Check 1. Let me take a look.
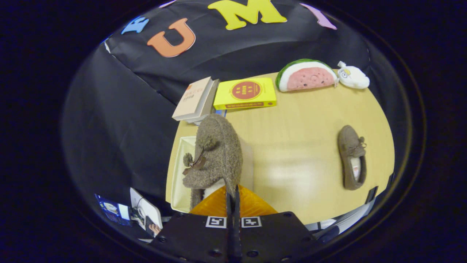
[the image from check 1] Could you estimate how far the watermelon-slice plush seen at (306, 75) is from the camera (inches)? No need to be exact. 14 in
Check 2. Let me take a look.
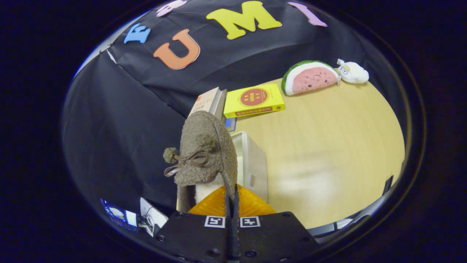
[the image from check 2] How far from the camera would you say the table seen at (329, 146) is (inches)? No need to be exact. 11 in
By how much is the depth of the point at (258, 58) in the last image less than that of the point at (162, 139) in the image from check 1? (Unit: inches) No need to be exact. 13 in
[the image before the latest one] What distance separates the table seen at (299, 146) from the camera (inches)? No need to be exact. 14 in
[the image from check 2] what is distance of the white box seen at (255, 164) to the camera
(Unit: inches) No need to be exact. 11 in
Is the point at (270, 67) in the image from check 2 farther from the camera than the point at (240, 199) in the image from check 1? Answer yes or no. yes
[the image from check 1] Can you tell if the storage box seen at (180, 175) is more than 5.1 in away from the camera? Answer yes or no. yes
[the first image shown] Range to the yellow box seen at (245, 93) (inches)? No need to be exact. 19 in
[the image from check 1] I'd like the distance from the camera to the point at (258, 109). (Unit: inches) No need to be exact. 19 in
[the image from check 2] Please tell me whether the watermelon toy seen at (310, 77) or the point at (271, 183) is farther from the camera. the watermelon toy seen at (310, 77)
